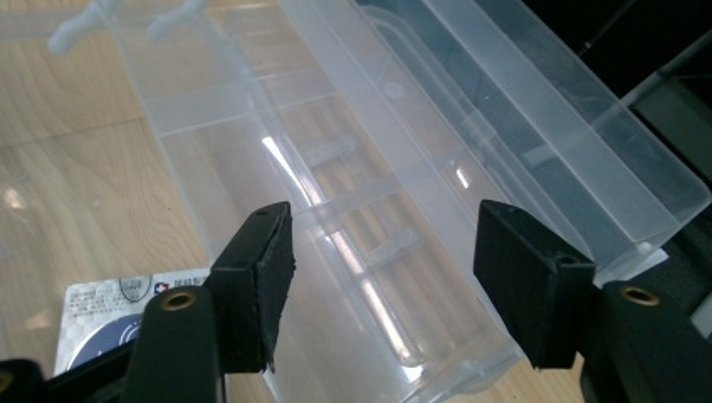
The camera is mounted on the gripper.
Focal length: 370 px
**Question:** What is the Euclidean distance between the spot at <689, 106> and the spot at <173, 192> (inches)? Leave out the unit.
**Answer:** 64.5

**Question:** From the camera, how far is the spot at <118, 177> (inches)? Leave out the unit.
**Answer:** 11.5

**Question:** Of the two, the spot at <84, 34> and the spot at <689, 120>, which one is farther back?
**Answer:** spot at <689, 120>

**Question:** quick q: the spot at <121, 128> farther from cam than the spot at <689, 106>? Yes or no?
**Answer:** No

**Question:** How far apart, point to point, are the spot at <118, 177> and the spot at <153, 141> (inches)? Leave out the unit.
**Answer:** 1.7

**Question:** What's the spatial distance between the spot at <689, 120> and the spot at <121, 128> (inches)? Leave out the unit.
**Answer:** 65.6

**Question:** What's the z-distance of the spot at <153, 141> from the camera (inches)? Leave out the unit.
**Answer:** 12.4

